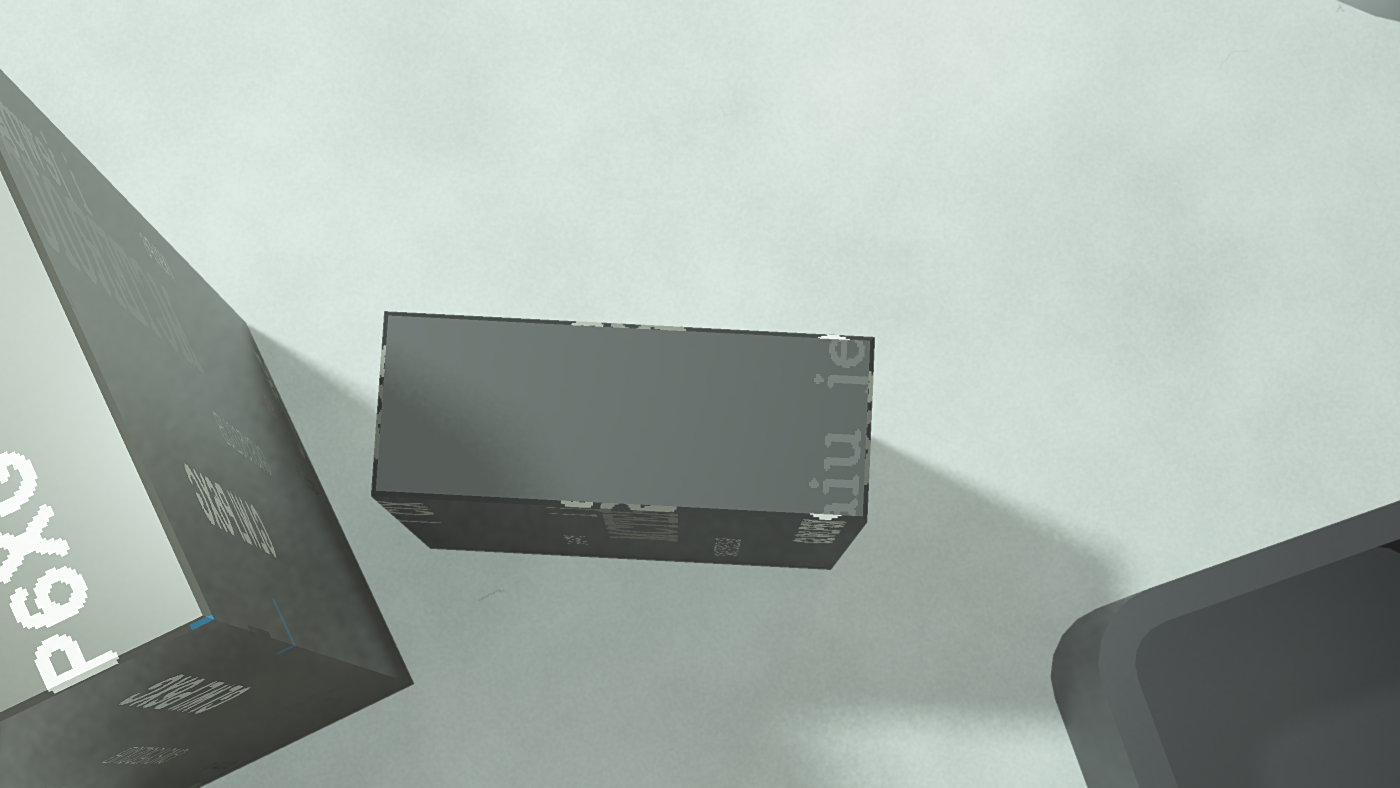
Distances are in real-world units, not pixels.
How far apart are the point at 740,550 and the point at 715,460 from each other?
0.062m

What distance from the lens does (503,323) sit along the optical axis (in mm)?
382

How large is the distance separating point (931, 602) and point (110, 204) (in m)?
0.185

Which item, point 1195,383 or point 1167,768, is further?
point 1195,383

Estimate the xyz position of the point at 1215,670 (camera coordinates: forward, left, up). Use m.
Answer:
(0.465, -0.095, -0.051)

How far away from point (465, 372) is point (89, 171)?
0.219 feet

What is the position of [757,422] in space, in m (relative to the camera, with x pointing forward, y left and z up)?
(0.380, -0.009, -0.004)

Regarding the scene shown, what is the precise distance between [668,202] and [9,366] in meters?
0.226

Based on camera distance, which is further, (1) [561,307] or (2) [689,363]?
(1) [561,307]

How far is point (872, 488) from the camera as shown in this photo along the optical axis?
473mm

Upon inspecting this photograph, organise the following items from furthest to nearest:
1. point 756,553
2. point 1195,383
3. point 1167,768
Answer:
point 1195,383, point 756,553, point 1167,768

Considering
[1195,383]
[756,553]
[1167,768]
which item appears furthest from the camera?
[1195,383]

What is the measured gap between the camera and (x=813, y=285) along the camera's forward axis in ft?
1.569

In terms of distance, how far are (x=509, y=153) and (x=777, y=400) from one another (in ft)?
0.398

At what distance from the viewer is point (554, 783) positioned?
0.464 m

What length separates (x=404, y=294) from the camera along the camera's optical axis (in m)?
0.477

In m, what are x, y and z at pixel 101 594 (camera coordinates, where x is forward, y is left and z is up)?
(0.264, 0.063, -0.021)

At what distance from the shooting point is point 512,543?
0.448 metres

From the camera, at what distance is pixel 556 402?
38.0 cm

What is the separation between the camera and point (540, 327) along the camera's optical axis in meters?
0.382

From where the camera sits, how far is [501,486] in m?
0.378

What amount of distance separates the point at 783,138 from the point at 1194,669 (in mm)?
126

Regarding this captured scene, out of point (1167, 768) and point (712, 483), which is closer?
point (712, 483)
